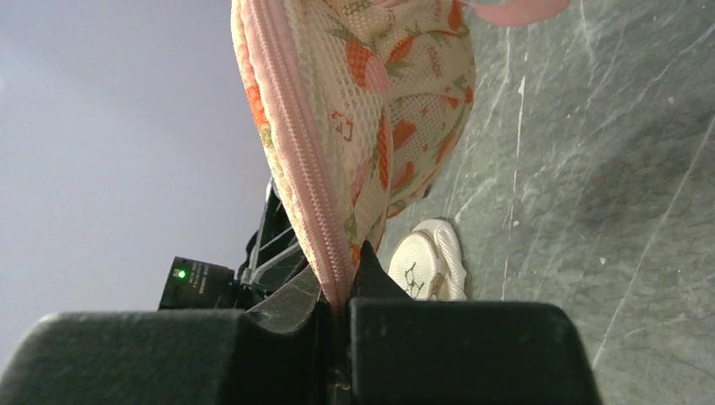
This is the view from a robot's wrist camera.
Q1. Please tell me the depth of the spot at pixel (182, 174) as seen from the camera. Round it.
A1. 0.79 meters.

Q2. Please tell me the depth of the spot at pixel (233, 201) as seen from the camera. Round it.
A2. 0.82 meters.

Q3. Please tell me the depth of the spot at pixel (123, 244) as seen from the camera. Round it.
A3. 0.76 meters.

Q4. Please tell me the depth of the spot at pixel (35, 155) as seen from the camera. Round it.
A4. 0.72 meters.

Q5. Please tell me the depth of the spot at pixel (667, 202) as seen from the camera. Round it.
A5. 0.26 meters.

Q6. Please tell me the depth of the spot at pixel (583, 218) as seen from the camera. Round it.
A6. 0.32 meters.

